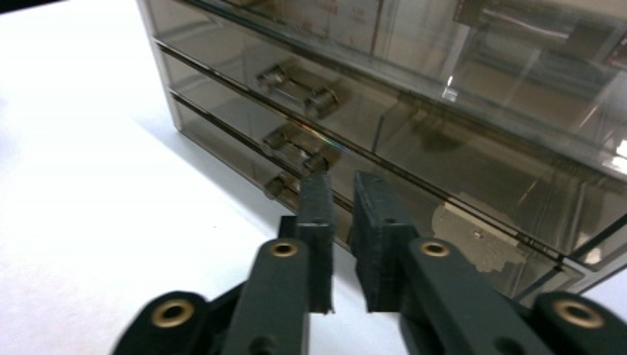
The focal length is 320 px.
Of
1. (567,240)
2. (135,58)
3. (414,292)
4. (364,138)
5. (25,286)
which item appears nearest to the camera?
(414,292)

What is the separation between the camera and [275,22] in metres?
0.131

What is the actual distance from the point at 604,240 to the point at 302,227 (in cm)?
8.5

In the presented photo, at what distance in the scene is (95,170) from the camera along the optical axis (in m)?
0.208

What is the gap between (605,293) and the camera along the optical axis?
0.552 feet

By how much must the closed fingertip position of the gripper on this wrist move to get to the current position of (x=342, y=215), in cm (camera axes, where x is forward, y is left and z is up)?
(5.0, -0.6, -1.3)

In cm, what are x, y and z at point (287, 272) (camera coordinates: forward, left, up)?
(6.3, 0.5, -1.9)

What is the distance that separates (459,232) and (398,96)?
0.186 ft

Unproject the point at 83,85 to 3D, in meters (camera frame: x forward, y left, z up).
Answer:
(0.274, 0.197, 0.079)

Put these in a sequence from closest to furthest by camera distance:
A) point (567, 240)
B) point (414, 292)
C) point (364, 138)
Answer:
point (414, 292) < point (567, 240) < point (364, 138)

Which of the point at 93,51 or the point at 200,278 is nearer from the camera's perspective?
the point at 200,278

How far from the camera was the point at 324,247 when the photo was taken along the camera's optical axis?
3.06 inches

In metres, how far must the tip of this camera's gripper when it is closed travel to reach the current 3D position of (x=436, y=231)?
0.046

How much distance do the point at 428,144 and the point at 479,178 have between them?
0.019 m

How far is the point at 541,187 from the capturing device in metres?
0.092

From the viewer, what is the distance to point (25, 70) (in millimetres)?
286

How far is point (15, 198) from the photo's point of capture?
190 mm

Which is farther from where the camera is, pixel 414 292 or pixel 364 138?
pixel 364 138

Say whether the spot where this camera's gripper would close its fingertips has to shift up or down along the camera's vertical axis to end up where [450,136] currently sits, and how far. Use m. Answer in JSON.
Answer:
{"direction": "up", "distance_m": 0.019}

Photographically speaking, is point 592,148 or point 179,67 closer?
point 592,148

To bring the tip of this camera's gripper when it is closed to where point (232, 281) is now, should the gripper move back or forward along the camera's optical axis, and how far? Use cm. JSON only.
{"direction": "forward", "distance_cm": 5.0}

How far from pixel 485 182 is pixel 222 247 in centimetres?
13.2

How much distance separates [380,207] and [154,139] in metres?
0.205

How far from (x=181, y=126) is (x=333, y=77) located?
152mm

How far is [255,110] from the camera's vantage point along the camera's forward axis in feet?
0.531

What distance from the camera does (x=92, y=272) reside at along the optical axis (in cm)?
16.1

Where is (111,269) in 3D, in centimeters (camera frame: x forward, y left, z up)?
(16.3, 10.3, -4.7)
